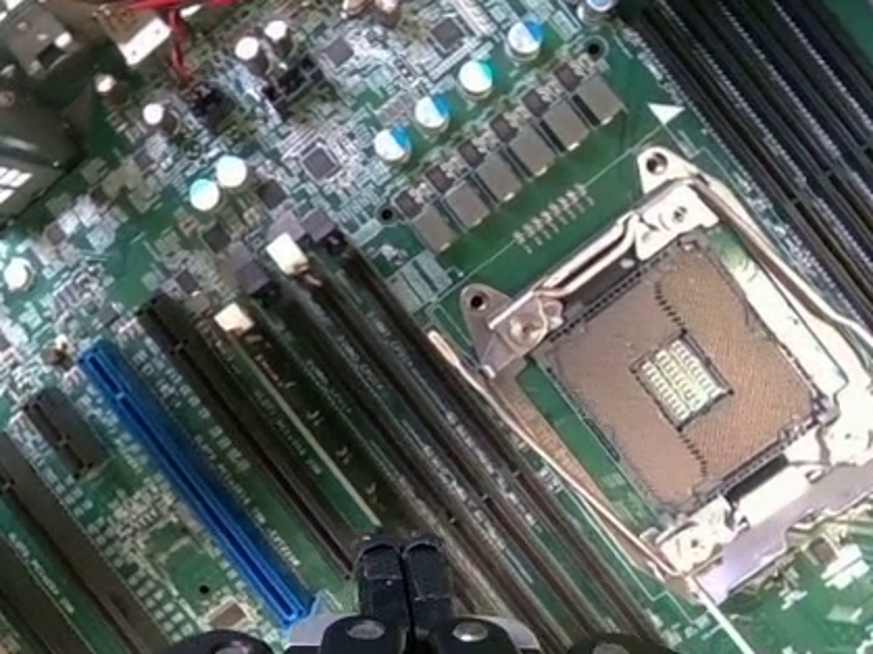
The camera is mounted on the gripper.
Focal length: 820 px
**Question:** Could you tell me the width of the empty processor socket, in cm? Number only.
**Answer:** 4.7

